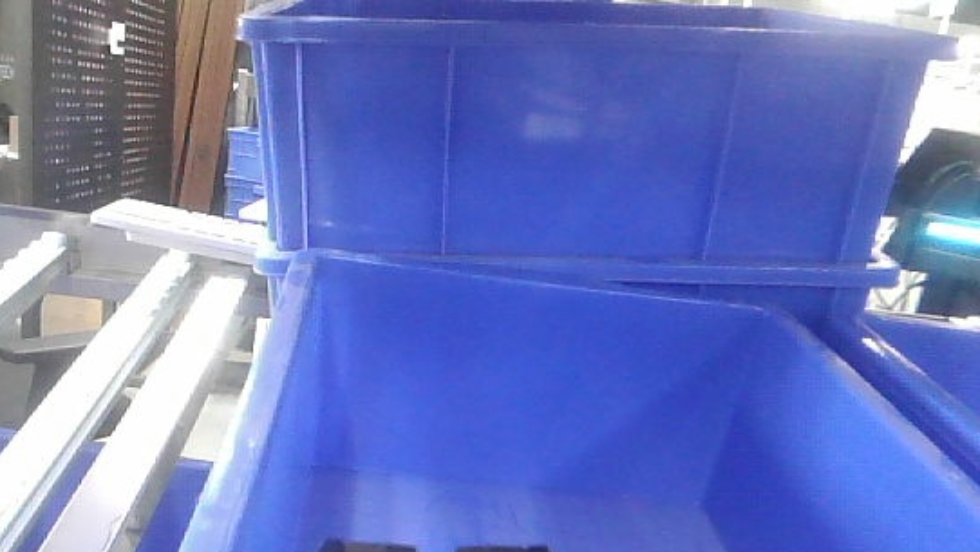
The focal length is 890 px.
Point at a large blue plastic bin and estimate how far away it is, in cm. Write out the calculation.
Location: (485, 127)
Edges: (260, 122), (902, 138)
Span in pixels = √((902 - 260)² + (138 - 122)²) = 642 px
True span ≈ 43.5 cm
Distance from the camera = focal length × true span / span in pixels = 890 × 43.5 / 642 = 60.3 cm
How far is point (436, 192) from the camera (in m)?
0.621
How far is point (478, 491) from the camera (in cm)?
66.3
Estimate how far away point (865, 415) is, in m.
0.487
